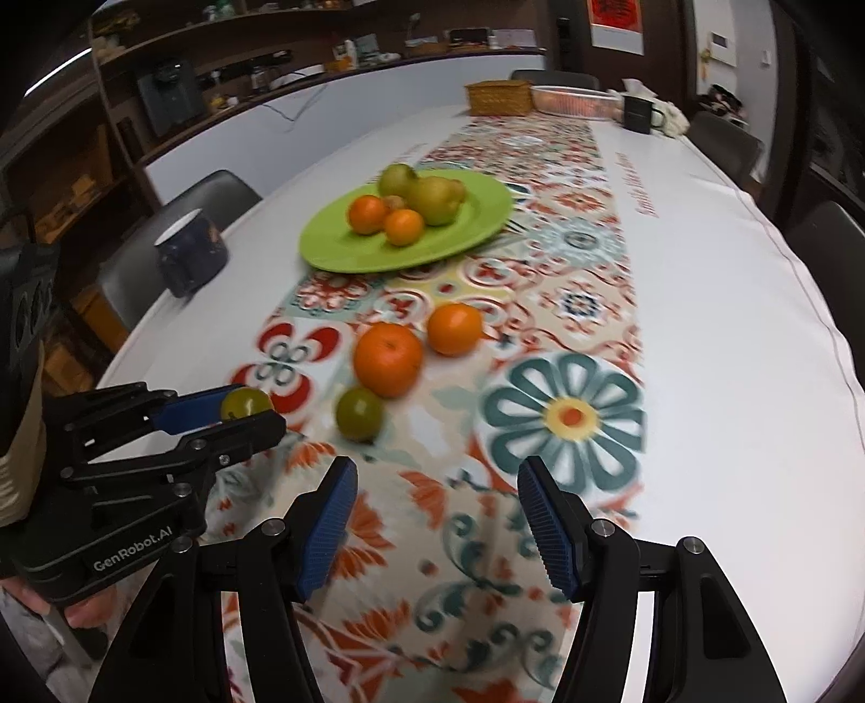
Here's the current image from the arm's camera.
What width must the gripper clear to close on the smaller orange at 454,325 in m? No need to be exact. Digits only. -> 0.03
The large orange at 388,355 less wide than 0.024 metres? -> no
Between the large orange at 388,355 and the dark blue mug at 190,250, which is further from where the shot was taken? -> dark blue mug
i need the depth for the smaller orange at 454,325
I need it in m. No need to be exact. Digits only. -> 0.19
